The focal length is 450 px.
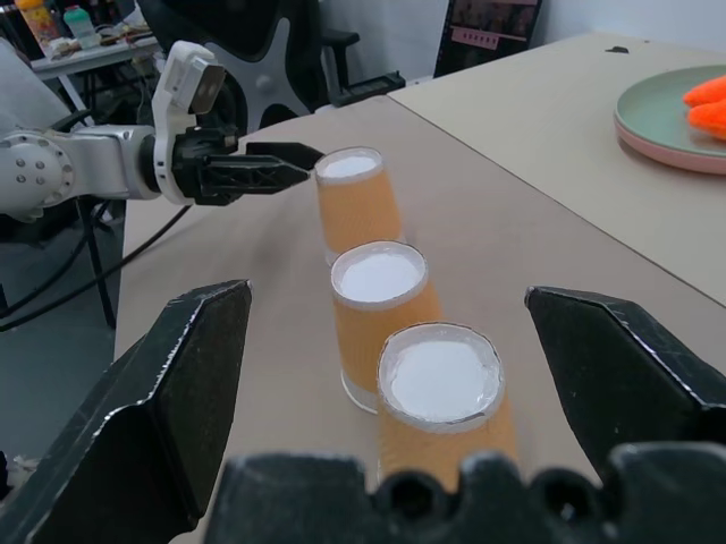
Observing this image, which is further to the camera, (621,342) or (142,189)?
(142,189)

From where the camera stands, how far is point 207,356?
0.073 meters

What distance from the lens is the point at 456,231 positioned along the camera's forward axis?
0.391m

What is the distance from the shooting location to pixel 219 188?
35.0 centimetres

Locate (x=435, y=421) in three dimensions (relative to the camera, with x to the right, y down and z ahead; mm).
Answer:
(27, 53, 158)

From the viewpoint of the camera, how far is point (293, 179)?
335 mm

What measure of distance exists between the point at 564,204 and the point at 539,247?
69 mm

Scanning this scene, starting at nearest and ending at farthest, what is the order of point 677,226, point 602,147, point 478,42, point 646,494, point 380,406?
point 646,494 → point 380,406 → point 677,226 → point 602,147 → point 478,42

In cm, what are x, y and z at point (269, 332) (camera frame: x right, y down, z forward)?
(-6.4, 4.5, 32.8)

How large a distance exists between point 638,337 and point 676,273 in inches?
11.94

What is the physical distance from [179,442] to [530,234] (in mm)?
357

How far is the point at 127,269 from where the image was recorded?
1.400 ft

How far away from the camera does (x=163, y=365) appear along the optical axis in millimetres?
62

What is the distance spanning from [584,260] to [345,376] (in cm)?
20.4

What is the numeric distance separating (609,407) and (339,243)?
28.6 cm

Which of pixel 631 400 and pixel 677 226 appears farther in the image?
pixel 677 226

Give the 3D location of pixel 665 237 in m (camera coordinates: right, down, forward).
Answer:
(0.237, -0.026, 0.341)

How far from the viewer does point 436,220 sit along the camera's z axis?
408mm

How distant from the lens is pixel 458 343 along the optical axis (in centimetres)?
18.4

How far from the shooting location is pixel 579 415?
84 mm

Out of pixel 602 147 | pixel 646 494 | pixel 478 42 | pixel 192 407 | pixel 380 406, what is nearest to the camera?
pixel 646 494

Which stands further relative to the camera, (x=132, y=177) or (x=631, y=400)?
(x=132, y=177)
